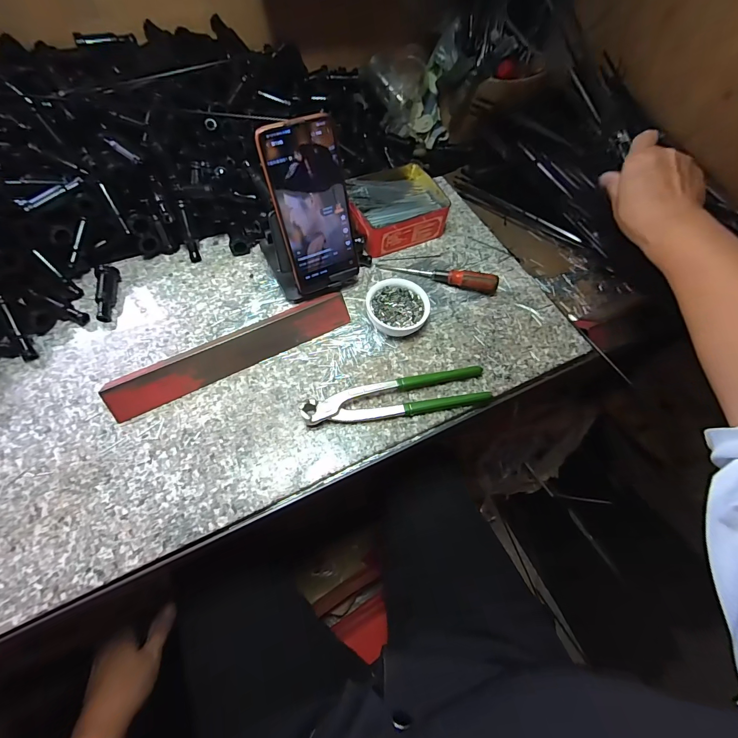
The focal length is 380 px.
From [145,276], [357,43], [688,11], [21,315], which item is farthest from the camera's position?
[357,43]

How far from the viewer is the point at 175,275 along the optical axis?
0.47m

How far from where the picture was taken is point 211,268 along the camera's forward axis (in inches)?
18.77

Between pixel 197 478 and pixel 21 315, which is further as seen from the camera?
pixel 21 315

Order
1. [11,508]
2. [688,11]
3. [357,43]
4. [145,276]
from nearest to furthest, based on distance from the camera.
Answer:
[11,508] < [145,276] < [688,11] < [357,43]

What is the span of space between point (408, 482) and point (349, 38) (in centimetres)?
96.6

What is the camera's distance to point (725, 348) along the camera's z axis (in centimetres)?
30.4

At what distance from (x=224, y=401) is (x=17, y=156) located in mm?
352

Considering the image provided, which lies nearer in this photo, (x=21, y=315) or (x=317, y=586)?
(x=21, y=315)

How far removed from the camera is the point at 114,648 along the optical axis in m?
0.40

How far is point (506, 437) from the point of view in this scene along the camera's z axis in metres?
0.87

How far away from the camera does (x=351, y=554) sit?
985mm

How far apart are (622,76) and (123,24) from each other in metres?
0.73

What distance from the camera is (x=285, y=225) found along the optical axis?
389 mm

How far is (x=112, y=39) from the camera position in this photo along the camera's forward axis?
0.48 meters

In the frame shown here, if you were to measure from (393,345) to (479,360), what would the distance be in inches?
4.04

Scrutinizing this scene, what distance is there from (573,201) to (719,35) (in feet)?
0.85

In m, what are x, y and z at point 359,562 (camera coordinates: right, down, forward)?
(-0.025, 0.500, 0.970)

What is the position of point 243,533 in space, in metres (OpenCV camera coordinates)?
(-0.185, 0.243, 0.556)

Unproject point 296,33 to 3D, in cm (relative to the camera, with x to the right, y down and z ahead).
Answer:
(-16.4, -76.4, 85.5)

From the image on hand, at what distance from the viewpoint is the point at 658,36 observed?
1.821ft

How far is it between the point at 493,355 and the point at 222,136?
0.43 m

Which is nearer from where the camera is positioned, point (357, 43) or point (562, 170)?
point (562, 170)
